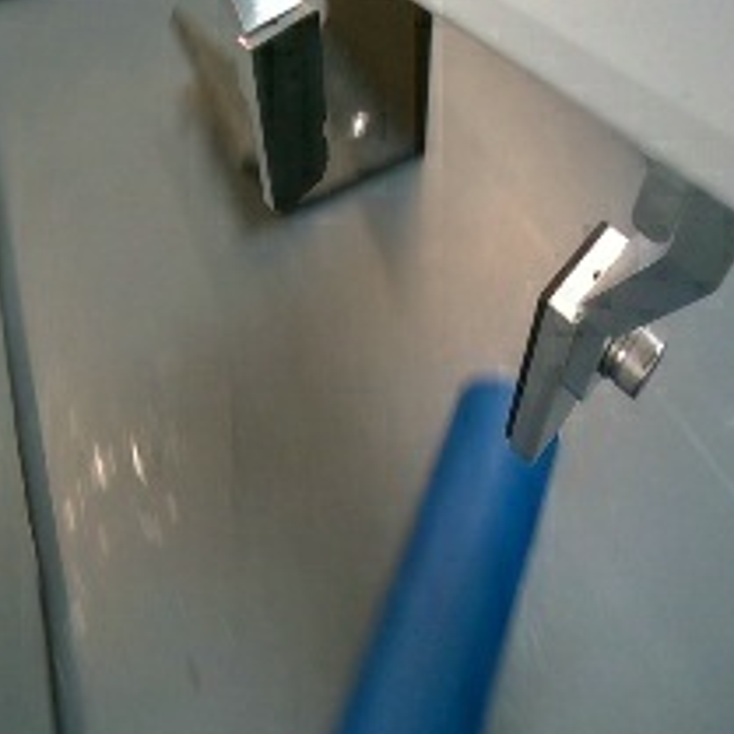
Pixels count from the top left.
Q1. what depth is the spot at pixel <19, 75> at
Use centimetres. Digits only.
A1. 36.9

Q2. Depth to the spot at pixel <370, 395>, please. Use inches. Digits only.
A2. 9.5

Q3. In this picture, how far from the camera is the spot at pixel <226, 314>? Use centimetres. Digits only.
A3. 26.6

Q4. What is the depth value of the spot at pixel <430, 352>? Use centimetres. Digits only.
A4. 25.2

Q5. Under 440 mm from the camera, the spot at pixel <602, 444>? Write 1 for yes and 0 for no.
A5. 1

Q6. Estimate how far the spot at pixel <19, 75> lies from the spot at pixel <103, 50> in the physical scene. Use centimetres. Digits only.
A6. 5.4

